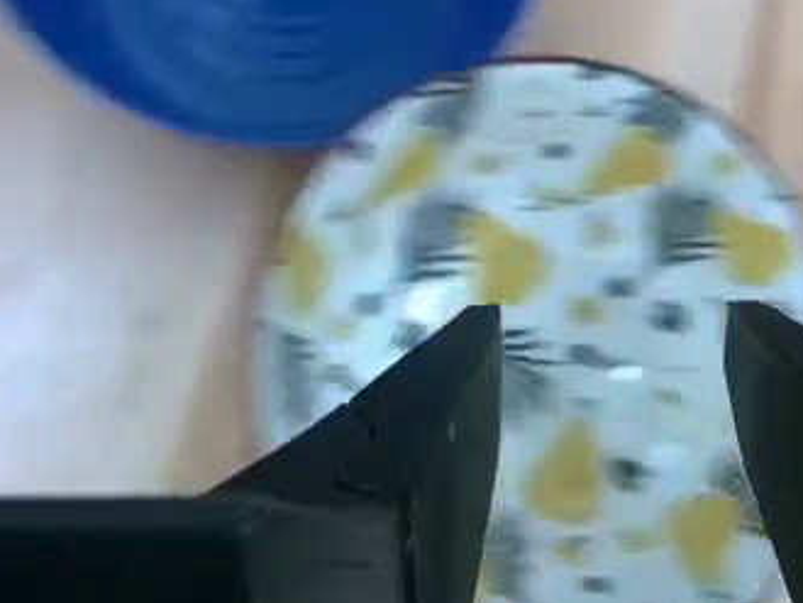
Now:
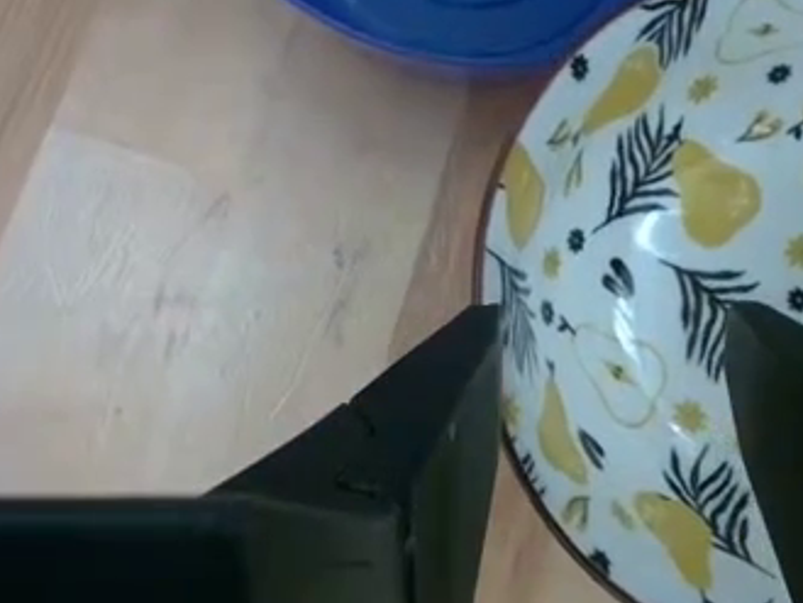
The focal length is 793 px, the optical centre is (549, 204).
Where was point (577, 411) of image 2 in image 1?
hidden
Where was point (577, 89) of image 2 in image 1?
[357, 167]
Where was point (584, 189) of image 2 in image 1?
[372, 257]
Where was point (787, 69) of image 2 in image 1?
[560, 149]
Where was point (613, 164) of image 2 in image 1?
[399, 234]
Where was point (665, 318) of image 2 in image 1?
hidden
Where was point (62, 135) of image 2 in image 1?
out of view
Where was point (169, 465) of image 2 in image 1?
out of view
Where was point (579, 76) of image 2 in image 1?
[357, 159]
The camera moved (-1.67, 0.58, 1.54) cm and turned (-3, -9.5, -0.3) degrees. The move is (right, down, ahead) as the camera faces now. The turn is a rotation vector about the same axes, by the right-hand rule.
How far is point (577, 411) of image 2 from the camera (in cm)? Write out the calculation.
Match in image 1: hidden, so can't triangulate
Depth by eye ≈ 15.4 cm
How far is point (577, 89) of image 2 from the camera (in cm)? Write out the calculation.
Match in image 1: (357, 167)
Lens distortion: small
Without the rotation = (357, 167) rotated by (3, 9.5, 0.3) degrees = (492, 126)
Shift in x = 492 − 577 = -85 px
Pixels from centre = 492 − 549 = -57 px
Depth = (focal length × move right − pixels from centre × move ahead) ÷ shift = (793 × (-1.67) − (-57) × 1.54) ÷ (-85) = (-1324.31 − (-87.78)) ÷ (-85) = -1236.53 ÷ (-85) = 14.5 cm
